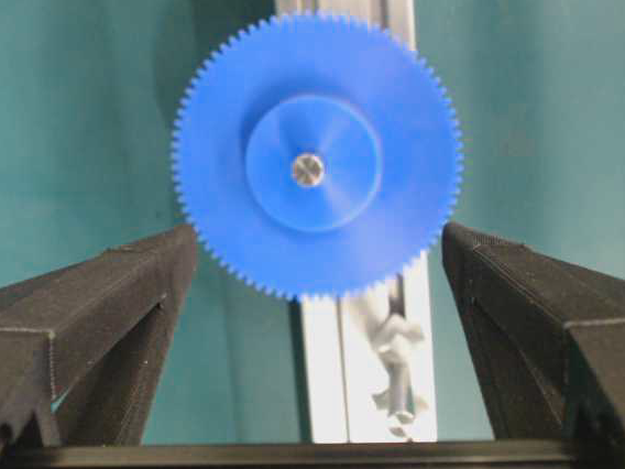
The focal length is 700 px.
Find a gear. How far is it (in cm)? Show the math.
Position in the image: (236, 199)
Endpoints: (172, 165), (460, 145)
Apparent size = √((460 - 172)² + (165 - 145)²) = 289 px
Physical size ≈ 12.5 cm
Depth = focal length · physical size / apparent size = 700 · 12.5 / 289 = 30.3 cm
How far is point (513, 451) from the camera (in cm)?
8.3
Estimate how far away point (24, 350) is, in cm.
9.2
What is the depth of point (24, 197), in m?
0.375
